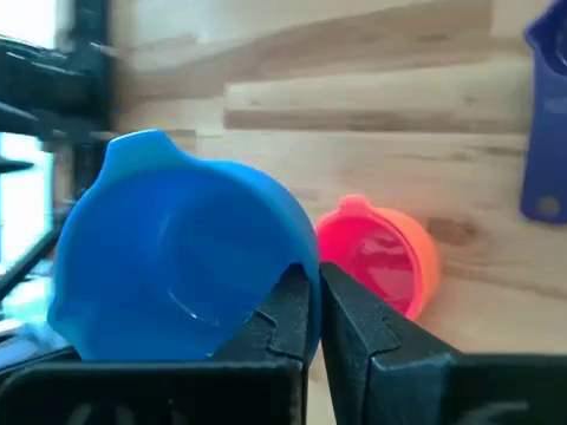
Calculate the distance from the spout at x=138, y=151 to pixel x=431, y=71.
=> The distance separating the spout at x=138, y=151 and pixel x=431, y=71 is roughly 23.0 cm.
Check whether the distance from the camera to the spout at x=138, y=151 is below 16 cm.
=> Yes.
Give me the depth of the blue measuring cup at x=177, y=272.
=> The blue measuring cup at x=177, y=272 sits 13.5 cm from the camera.
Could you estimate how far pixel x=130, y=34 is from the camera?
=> The depth of pixel x=130, y=34 is 47.0 cm.
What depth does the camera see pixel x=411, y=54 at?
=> Pixel x=411, y=54 is at a depth of 27.0 cm.
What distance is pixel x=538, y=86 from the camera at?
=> Looking through the camera, pixel x=538, y=86 is about 21.0 cm away.
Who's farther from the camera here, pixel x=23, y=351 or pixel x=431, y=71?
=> Of the pair pixel x=23, y=351 and pixel x=431, y=71, the one farther out is pixel x=23, y=351.
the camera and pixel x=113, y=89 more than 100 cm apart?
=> No.
